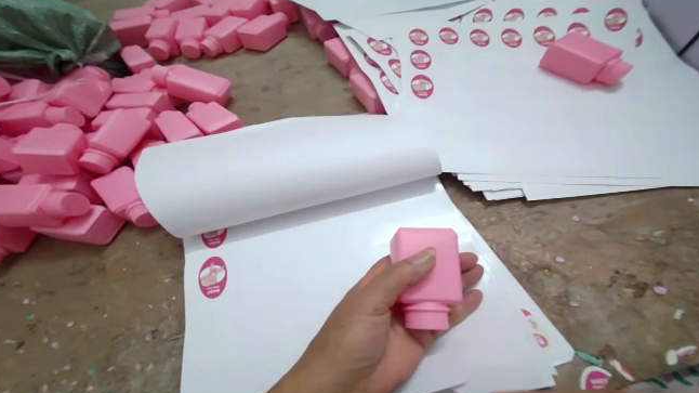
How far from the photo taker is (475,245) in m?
0.279

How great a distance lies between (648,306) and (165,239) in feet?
1.374

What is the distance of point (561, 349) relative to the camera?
221 millimetres

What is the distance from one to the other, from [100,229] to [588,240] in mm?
444

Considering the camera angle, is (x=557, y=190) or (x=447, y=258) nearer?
(x=447, y=258)

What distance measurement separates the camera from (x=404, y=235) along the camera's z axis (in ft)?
0.736

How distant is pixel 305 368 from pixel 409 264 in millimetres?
97

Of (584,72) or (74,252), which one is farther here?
(584,72)

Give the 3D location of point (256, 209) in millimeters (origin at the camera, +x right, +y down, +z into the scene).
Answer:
(-82, 17, 302)

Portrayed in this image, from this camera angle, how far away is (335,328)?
0.184 m

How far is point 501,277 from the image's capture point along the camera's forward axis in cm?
26.1

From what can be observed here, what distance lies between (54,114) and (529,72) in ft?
1.714

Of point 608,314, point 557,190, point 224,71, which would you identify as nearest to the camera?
point 608,314

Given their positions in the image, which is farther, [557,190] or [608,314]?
[557,190]

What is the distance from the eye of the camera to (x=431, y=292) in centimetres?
20.5

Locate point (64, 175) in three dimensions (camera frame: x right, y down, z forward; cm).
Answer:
(-27.9, -2.6, 34.1)

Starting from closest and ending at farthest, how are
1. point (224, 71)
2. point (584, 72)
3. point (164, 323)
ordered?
point (164, 323)
point (584, 72)
point (224, 71)

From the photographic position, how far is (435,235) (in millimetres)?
225

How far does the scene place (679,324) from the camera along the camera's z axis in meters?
0.228

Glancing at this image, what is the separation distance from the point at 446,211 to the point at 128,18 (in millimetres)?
620

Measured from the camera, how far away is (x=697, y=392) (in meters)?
0.483

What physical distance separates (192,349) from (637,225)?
0.390 m

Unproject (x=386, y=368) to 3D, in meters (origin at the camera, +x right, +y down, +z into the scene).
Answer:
(0.022, 0.133, 0.183)
